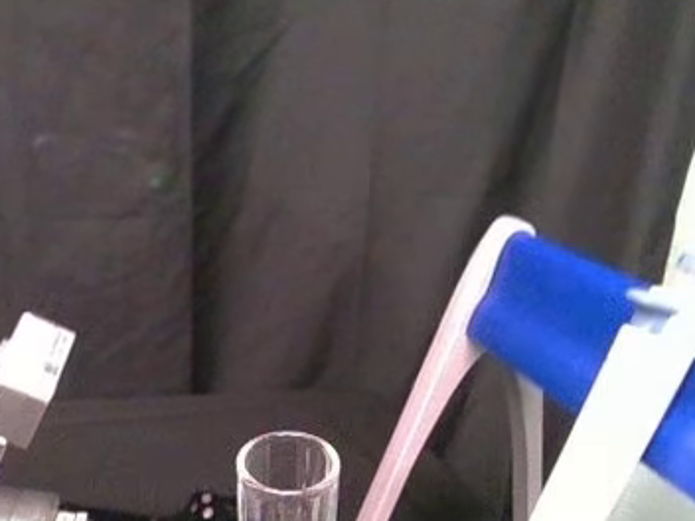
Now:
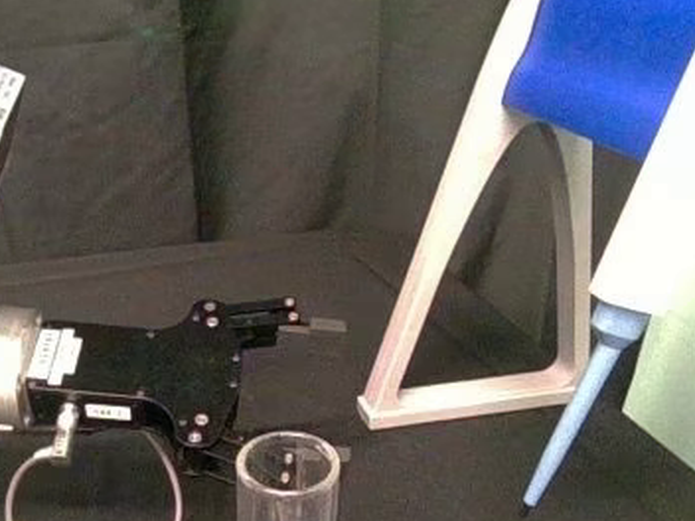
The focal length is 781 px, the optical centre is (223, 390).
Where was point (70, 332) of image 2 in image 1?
[83, 516]
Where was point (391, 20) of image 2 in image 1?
[378, 216]
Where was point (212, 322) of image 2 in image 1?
[207, 513]
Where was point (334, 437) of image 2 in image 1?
out of view
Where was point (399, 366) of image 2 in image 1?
out of view
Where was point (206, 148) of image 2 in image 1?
[205, 312]
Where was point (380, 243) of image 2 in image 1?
[359, 407]
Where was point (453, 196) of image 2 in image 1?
[422, 405]
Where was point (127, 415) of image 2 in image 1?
out of view
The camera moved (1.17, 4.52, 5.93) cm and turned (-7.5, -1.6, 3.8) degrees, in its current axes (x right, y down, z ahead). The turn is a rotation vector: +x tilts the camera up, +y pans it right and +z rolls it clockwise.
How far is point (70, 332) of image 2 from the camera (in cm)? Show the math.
Same point in image 1: (83, 516)
Lens distortion: small
Corrected for the turn = (83, 516) rotated by (7.5, 1.6, -3.8) degrees = (112, 421)
Shift in y = 421 - 332 = 89 px
Pixels from centre = 421 - 390 = 31 px
Depth = (focal length * move down - pixels from centre * move ahead) / shift = (781 * 4.52 - 31 * 5.93) / 89 = (3530.12 - 183.83) / 89 = 3346.29 / 89 = 37.6 cm
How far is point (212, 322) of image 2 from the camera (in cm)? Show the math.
Same point in image 1: (207, 513)
Lens distortion: small
Corrected for the turn = (207, 513) rotated by (7.5, 1.6, -3.8) degrees = (234, 410)
Shift in y = 410 - 322 = 88 px
Pixels from centre = 410 - 390 = 20 px
Depth = (focal length * move down - pixels from centre * move ahead) / shift = (781 * 4.52 - 20 * 5.93) / 88 = (3530.12 - 118.6) / 88 = 3411.52 / 88 = 38.8 cm
